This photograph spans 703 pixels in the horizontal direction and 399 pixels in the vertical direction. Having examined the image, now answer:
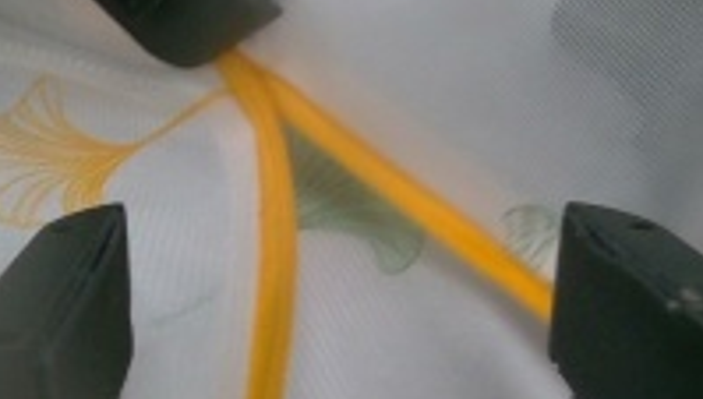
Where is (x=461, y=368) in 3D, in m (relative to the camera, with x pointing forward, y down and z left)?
(0.136, 0.030, -0.019)

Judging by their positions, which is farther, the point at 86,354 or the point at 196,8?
the point at 196,8

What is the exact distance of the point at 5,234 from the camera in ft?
0.515

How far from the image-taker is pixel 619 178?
0.151m

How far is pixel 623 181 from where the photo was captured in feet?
0.493

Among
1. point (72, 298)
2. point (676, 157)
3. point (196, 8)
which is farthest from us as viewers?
point (676, 157)

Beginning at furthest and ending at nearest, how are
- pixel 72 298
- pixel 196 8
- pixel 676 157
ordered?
pixel 676 157 → pixel 196 8 → pixel 72 298

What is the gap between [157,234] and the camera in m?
0.149

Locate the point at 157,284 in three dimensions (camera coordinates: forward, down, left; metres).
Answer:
(0.141, 0.016, 0.037)

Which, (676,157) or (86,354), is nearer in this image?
(86,354)

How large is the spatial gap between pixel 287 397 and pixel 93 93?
82mm

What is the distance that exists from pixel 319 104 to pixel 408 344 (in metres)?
0.055

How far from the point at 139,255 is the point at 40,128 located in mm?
44

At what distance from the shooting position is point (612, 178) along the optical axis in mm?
151

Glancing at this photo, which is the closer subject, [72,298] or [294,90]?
[72,298]

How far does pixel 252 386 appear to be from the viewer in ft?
0.449

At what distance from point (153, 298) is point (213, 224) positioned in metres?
0.019

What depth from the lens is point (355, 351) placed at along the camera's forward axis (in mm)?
139

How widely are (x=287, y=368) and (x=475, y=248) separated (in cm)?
4.1

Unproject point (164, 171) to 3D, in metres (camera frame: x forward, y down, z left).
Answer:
(0.159, -0.006, 0.040)

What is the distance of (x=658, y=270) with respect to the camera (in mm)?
83

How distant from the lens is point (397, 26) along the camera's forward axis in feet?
0.531

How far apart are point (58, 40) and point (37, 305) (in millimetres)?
112
